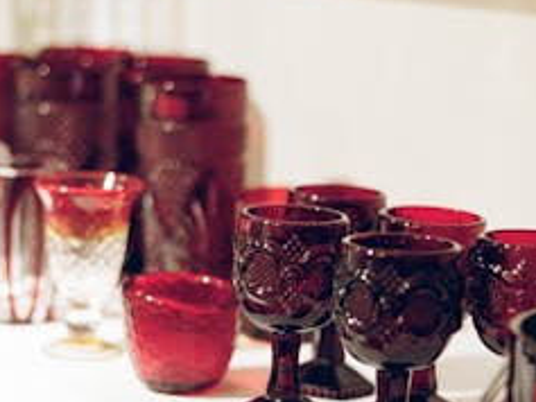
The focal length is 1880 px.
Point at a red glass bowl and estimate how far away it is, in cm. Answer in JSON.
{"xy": [179, 328], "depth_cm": 101.6}
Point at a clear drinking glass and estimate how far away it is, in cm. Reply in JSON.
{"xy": [87, 251], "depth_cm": 110.8}
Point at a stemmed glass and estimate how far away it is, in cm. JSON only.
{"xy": [396, 339], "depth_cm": 90.5}
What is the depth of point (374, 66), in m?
1.218
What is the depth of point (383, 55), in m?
1.212
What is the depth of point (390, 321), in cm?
90.1
